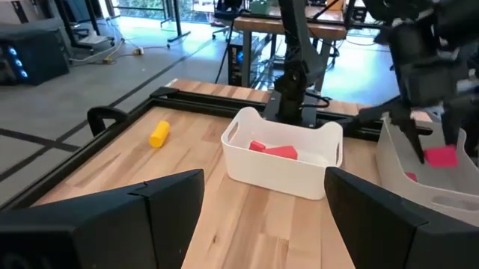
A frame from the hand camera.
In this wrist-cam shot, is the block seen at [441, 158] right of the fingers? Yes
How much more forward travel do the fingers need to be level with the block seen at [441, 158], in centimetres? 21.8cm
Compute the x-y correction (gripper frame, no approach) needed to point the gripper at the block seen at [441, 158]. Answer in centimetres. 27.6cm right, then 9.1cm down
